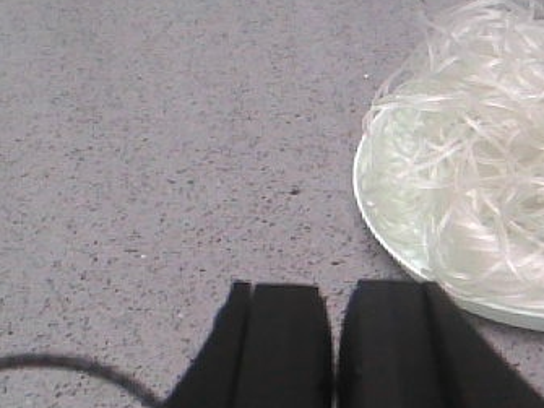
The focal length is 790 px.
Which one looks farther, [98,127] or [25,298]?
[98,127]

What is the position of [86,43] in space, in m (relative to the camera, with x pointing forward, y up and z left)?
(0.554, 0.111, 0.126)

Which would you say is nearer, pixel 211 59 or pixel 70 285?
pixel 70 285

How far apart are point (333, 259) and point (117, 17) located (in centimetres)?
30.5

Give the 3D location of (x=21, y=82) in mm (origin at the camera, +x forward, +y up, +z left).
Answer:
(526, 79, 160)

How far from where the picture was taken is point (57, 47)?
55.5 centimetres

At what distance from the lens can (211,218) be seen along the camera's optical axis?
392mm

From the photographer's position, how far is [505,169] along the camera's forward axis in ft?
0.998

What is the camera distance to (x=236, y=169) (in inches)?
16.40

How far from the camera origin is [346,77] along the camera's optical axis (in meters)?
0.463

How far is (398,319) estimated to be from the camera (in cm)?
10.6

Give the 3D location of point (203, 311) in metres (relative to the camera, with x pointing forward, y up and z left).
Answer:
(0.347, -0.045, 0.029)

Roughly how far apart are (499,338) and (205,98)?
239 millimetres

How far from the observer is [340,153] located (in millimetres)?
411

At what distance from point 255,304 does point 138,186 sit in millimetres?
319

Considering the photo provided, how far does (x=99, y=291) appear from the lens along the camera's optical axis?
368 mm

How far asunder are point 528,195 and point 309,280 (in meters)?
0.103

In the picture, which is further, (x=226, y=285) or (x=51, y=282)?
(x=51, y=282)

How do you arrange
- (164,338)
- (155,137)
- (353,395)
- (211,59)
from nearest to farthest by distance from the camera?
(353,395), (164,338), (155,137), (211,59)

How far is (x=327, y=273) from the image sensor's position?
35.0 cm

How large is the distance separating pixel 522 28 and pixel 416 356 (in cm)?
26.5

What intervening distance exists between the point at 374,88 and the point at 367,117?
1.23 inches

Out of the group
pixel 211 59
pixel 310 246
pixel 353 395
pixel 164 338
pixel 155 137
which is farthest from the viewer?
pixel 211 59
